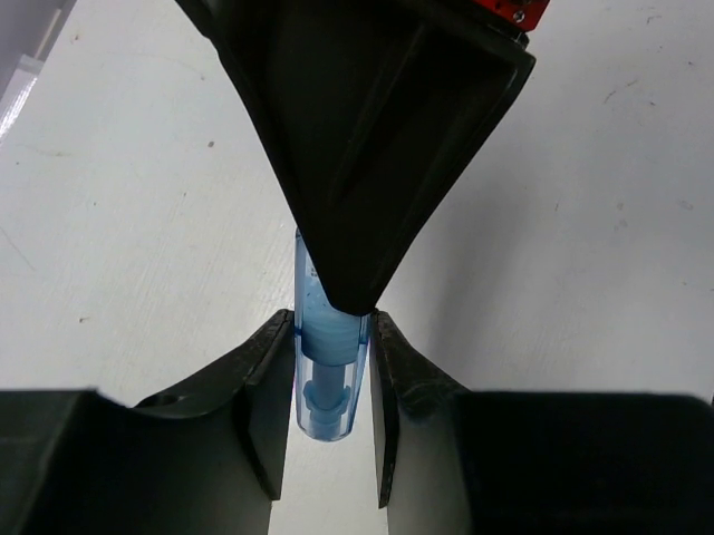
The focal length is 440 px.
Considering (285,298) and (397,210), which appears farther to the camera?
(285,298)

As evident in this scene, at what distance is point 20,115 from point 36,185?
3.32 inches

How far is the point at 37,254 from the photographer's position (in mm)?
427

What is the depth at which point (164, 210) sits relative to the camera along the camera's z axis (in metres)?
0.420

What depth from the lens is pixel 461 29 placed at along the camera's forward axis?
8.8 cm

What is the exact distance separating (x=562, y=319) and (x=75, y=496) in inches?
15.16

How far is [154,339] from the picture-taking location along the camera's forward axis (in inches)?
15.71

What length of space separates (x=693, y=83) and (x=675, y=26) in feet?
0.190

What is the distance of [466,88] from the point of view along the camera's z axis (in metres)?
0.099

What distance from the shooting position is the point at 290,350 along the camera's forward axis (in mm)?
132

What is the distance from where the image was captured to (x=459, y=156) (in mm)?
106

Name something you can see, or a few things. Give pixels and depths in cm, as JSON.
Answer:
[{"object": "light-blue tube", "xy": [328, 375], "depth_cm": 14.8}]

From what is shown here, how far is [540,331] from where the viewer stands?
364mm

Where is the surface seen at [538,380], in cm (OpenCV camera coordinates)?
(15.6, 9.0, 35.8)

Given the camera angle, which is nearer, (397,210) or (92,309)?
(397,210)

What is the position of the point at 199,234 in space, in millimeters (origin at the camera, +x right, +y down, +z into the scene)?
(-141, -35, 412)

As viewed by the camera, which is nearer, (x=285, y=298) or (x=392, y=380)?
(x=392, y=380)

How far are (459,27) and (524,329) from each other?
12.61 inches
